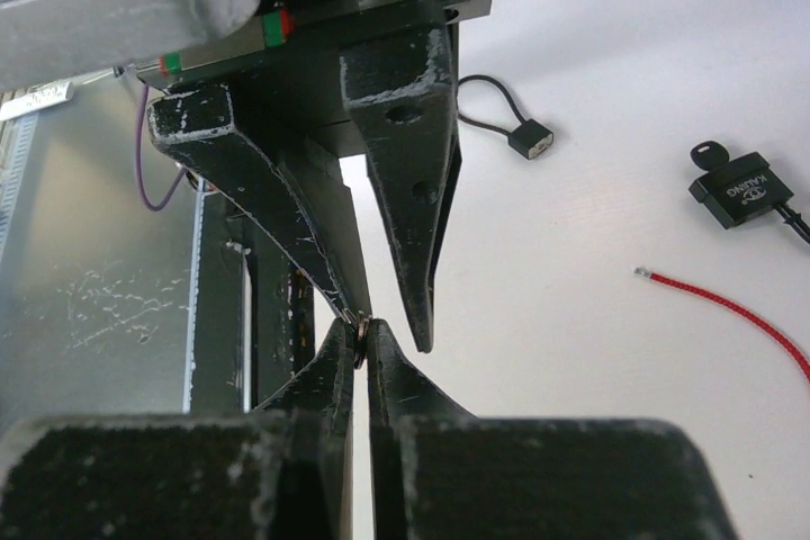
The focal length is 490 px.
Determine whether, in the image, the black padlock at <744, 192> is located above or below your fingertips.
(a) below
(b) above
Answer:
b
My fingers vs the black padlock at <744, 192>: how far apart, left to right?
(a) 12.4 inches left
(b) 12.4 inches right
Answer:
b
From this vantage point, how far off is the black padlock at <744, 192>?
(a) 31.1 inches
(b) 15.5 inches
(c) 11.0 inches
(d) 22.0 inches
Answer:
b
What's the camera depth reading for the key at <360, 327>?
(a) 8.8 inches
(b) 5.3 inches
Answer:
b
